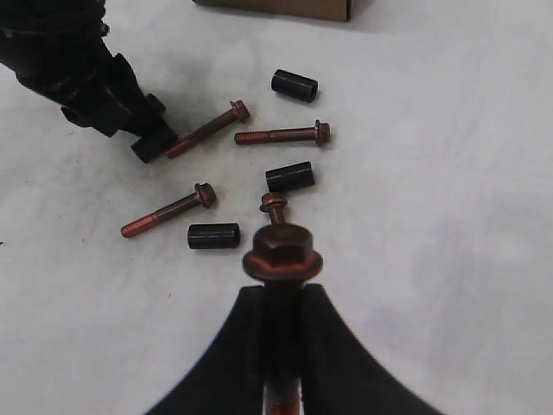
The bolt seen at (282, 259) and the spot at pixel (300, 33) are 303 millimetres apart.
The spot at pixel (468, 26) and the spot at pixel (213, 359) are 349 millimetres apart.
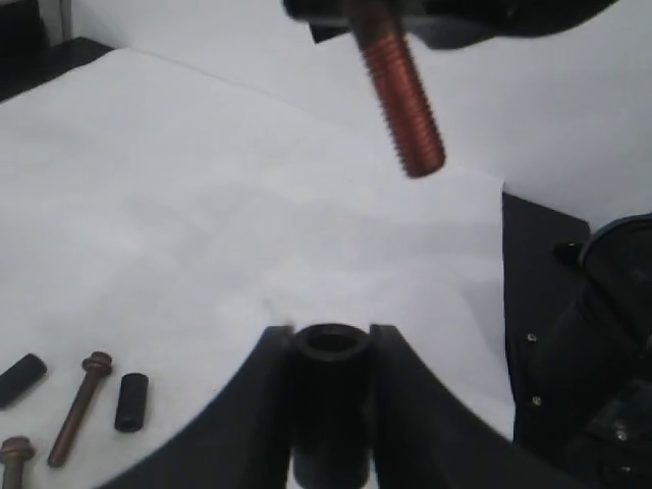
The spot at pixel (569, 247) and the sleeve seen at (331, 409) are 629 millimetres apart.
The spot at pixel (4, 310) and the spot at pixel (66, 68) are 474 millimetres apart.
